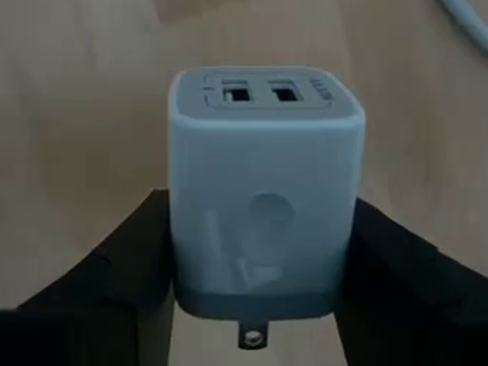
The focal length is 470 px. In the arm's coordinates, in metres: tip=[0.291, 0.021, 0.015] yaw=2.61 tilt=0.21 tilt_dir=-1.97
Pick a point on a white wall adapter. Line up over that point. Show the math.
White wall adapter: at (267, 189)
Spot straight below the gripper: (250, 204)
Offset right in the image ≈ 0.000 m
Offset up in the image ≈ 0.013 m
Image right, in the arm's axes = (cos(yaw), sin(yaw)) = (cos(2.61), sin(2.61)) = (-0.862, 0.507)
Image up, in the arm's axes = (-sin(yaw), cos(yaw)) = (-0.507, -0.862)
Move = offset right × image right + offset up × image up = 0.000 × (-0.862, 0.507) + 0.013 × (-0.507, -0.862) = (-0.007, -0.011) m
New position = tip + move = (0.291, 0.021) + (-0.007, -0.011) = (0.284, 0.010) m
Distance to move = √((-0.007)² + (-0.011)²) = 0.013 m
Lined up before moving (within 0.02 m)? 0.013 < 0.02, so yes
